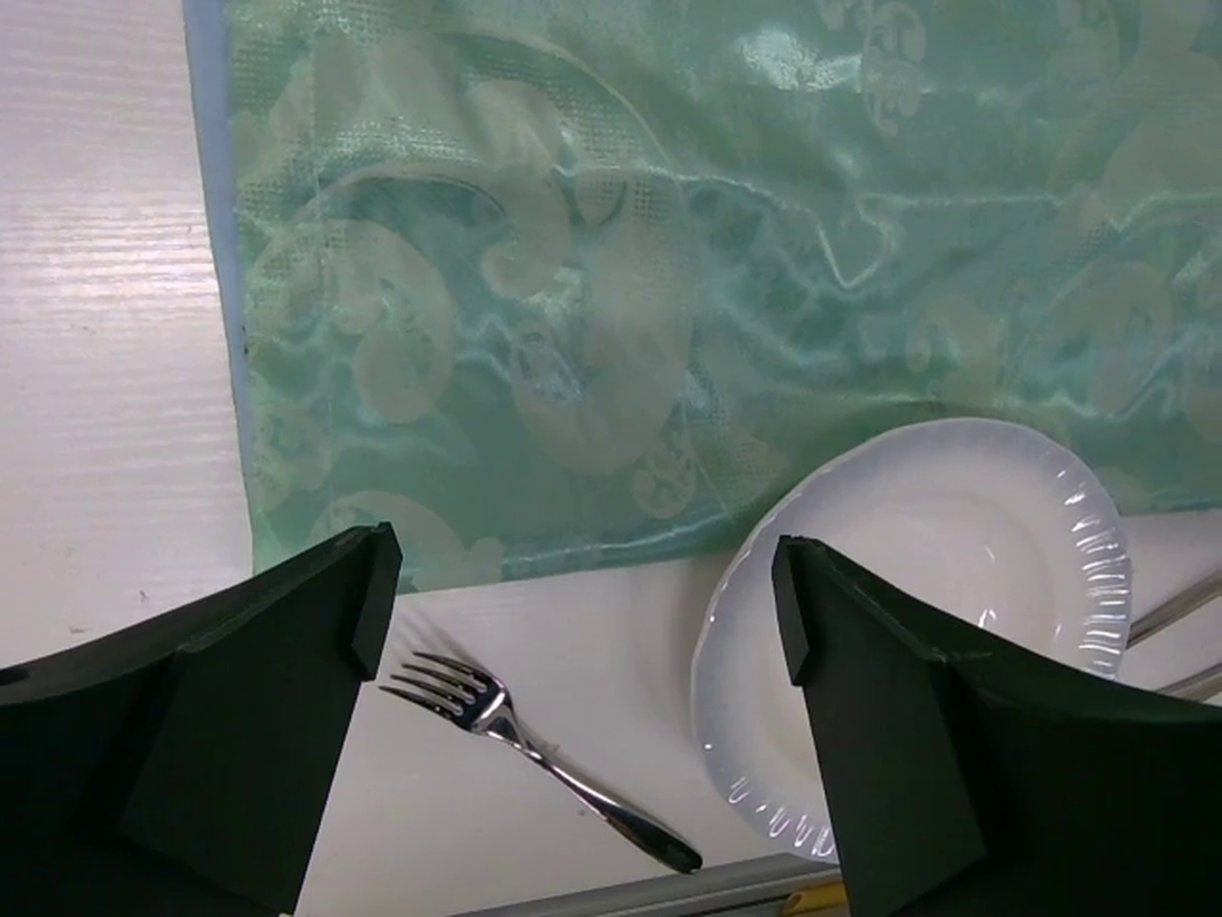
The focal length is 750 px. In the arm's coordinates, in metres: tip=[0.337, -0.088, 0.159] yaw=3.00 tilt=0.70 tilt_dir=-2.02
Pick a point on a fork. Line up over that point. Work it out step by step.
Fork: at (518, 740)
Going straight down, the gripper lands at: (504, 429)
Offset right in the image ≈ 0.004 m
Offset up in the image ≈ -0.139 m
Image right, in the arm's axes = (cos(yaw), sin(yaw)) = (cos(3.00), sin(3.00)) = (-0.990, 0.141)
Image up, in the arm's axes = (-sin(yaw), cos(yaw)) = (-0.141, -0.990)
Move = offset right × image right + offset up × image up = 0.004 × (-0.990, 0.141) + (-0.139) × (-0.141, -0.990) = (0.016, 0.138) m
New position = tip + move = (0.337, -0.088) + (0.016, 0.138) = (0.353, 0.050) m
Distance to move = √(0.016² + 0.138²) = 0.139 m
Lined up before moving (within 0.02 m)? 0.139 ≥ 0.02, so no
